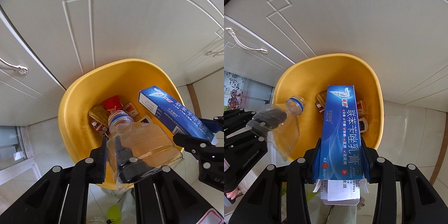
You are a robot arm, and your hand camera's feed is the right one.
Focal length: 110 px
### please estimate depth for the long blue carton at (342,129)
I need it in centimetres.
The long blue carton at (342,129) sits about 11.0cm away.

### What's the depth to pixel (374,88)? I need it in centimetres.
Roughly 16.6cm.

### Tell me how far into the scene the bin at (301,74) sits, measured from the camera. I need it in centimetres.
Roughly 22.6cm.

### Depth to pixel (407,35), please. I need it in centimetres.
Approximately 8.7cm.

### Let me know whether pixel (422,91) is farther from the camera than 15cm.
yes

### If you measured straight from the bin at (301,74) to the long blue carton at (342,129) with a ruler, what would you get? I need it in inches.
approx 7.1in

